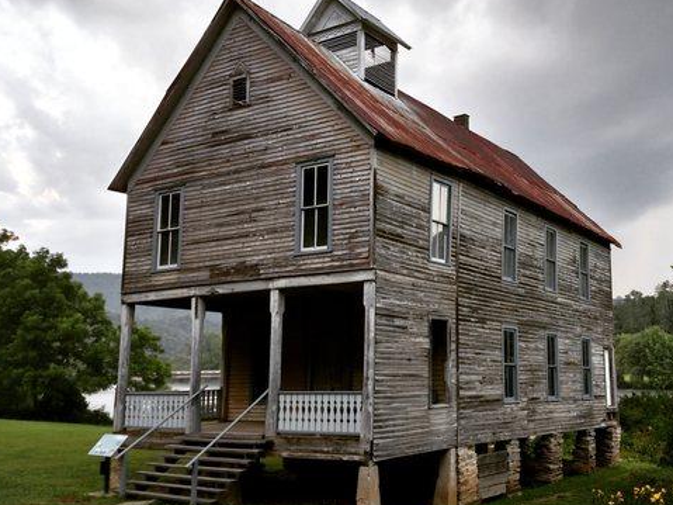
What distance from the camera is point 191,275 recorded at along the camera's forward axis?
19.1 m

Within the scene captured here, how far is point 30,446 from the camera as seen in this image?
92.2 feet

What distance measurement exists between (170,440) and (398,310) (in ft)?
20.2

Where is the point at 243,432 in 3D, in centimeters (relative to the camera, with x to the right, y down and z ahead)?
(-213, 414, 1818)

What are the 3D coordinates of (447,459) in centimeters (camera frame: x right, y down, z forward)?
(261, 485, 1839)

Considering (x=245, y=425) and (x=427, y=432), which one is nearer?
(x=427, y=432)

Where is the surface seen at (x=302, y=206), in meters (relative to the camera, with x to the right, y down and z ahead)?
(-0.75, -1.04, 17.62)

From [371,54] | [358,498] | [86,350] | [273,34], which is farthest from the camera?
[86,350]

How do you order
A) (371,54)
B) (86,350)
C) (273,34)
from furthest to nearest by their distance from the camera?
(86,350)
(371,54)
(273,34)

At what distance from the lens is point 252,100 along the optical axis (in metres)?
18.9

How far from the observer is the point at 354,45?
21.6 m

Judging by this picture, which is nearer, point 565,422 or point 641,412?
point 565,422

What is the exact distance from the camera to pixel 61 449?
27.7 meters

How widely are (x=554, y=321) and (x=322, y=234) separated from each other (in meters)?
10.2

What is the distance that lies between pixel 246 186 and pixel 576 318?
12982mm

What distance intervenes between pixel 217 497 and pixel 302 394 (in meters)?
2.70

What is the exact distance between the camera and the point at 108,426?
4242 centimetres

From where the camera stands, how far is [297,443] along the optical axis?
16360 mm

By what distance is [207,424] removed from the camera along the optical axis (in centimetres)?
2118

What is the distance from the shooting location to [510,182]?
75.9 feet

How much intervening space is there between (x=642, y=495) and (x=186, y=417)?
10.1 m

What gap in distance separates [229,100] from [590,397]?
15.8 meters

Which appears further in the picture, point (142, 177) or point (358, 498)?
point (142, 177)
